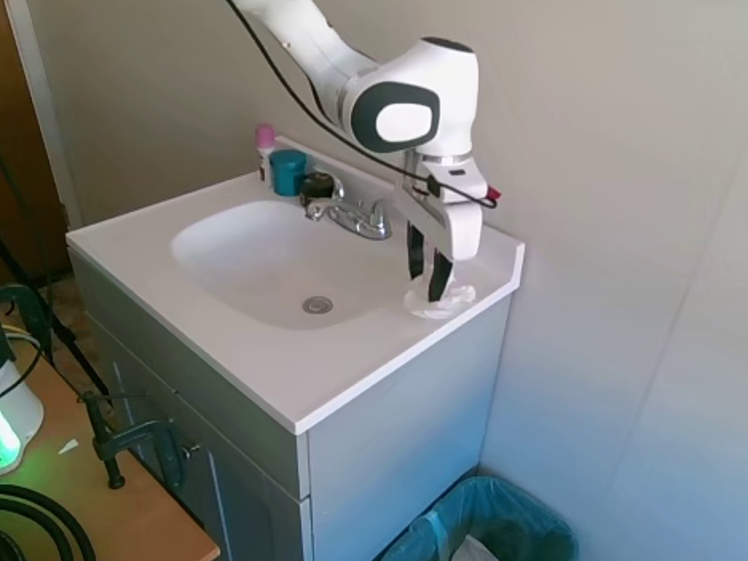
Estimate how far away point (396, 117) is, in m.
0.72
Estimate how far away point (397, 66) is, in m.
0.72
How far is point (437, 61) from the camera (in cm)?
72.6
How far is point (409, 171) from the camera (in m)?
0.82
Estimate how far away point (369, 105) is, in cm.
70.8
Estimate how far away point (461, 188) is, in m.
0.77
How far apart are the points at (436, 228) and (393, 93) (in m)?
0.19
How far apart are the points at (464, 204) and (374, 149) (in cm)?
13.3
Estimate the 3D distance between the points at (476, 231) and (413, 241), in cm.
15.3
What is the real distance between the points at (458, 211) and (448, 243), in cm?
4.2
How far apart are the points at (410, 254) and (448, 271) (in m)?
0.09
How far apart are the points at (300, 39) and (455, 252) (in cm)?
31.9
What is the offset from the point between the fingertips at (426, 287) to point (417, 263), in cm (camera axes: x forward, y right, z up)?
1.5, -1.3, 3.7
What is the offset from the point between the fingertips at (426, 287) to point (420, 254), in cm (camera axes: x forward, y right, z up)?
0.8, -0.9, 5.1
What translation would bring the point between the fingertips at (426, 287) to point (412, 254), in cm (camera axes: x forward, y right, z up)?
0.3, -2.1, 5.0
